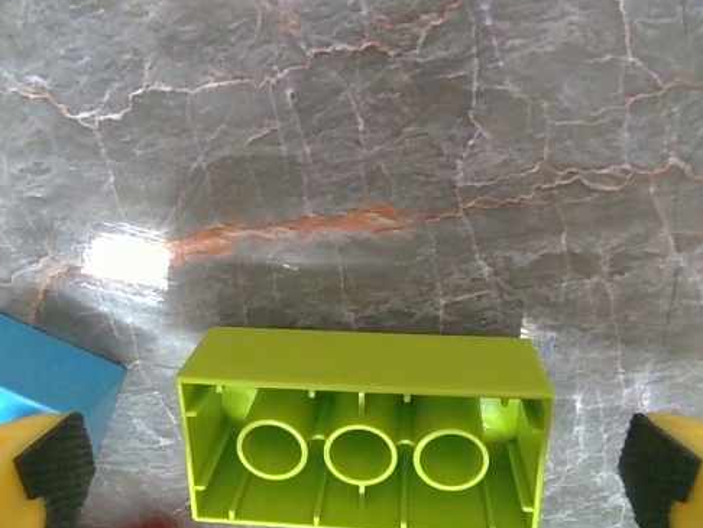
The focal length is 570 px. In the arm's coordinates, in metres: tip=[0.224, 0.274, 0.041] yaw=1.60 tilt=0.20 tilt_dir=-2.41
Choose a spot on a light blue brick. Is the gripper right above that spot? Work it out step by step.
Light blue brick: at (16, 384)
Going straight down, the gripper lands at: (358, 423)
Gap right in the picture ~ -0.067 m
Gap up in the picture ~ 0.001 m
Picture right, in the arm's axes = (cos(yaw), sin(yaw)) = (cos(1.60), sin(1.60)) = (-0.029, 1.000)
Picture up, in the arm's axes = (-sin(yaw), cos(yaw)) = (-1.000, -0.029)
Move = gap right * picture right + gap up * picture up = -0.067 * (-0.029, 1.000) + 0.001 * (-1.000, -0.029) = (0.001, -0.067) m
New position = tip + move = (0.224, 0.274) + (0.001, -0.067) = (0.225, 0.207) m
Length of the move = sqrt(0.001**2 + (-0.067)**2) = 0.067 m
Lined up (within 0.02 m)? 0.067 >= 0.02, so no
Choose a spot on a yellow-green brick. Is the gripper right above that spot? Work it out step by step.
Yellow-green brick: at (365, 434)
Going straight down, the gripper lands at: (358, 423)
Gap right in the picture ~ 0.000 m
Gap up in the picture ~ -0.006 m
Picture right, in the arm's axes = (cos(yaw), sin(yaw)) = (cos(1.60), sin(1.60)) = (-0.029, 1.000)
Picture up, in the arm's axes = (-sin(yaw), cos(yaw)) = (-1.000, -0.029)
Move = gap right * picture right + gap up * picture up = 0.000 * (-0.029, 1.000) + (-0.006) * (-1.000, -0.029) = (0.006, 0.000) m
New position = tip + move = (0.224, 0.274) + (0.006, 0.000) = (0.230, 0.274) m
Length of the move = sqrt(0.006**2 + 0.000**2) = 0.006 m
Lined up (within 0.02 m)? 0.006 < 0.02, so yes
